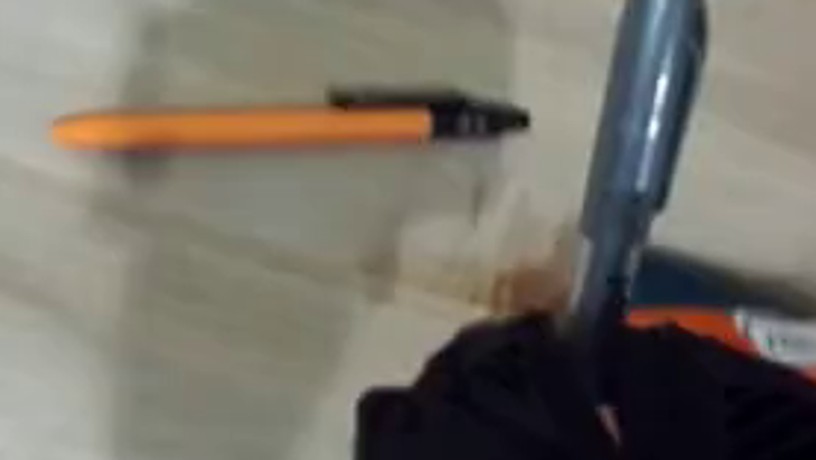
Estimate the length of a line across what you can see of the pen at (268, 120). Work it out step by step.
True size ≈ 14.6 cm
Edges: (51, 127), (525, 112)
Apparent size = √((525 − 51)² + (127 − 112)²) = 474 px
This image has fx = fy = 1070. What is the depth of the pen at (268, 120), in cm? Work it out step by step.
Depth = focal length × true size / apparent size = 1070 × 14.6 / 474 = 33.0 cm
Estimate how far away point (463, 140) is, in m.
0.346
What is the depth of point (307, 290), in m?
0.356
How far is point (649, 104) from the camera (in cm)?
17.7
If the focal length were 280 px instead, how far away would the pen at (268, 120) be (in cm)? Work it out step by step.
Depth = focal length × true size / apparent size = 280 × 14.6 / 474 = 8.6 cm
